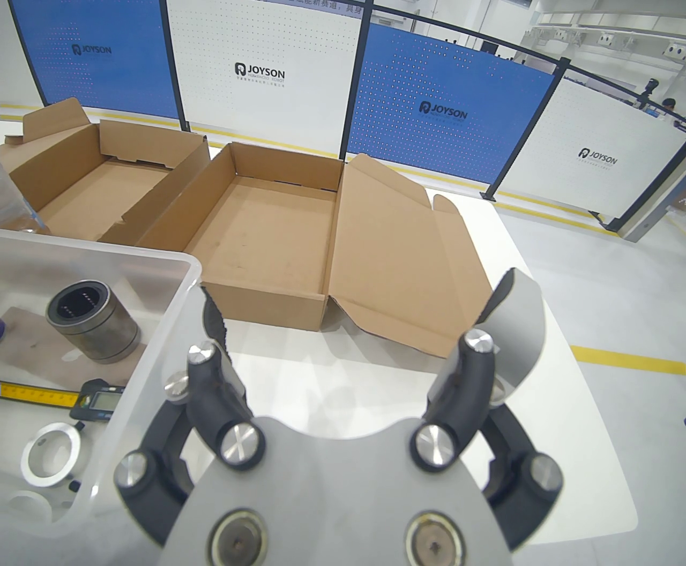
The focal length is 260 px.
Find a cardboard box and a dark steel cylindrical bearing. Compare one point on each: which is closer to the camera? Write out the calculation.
Cardboard box: at (284, 232), depth ≈ 41.4 cm
Dark steel cylindrical bearing: at (103, 333), depth ≈ 21.4 cm
Depths: 21.4 < 41.4
Closer to the camera: dark steel cylindrical bearing
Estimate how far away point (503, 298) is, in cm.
9.0
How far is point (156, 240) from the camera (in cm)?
29.8
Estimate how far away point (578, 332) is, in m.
1.41
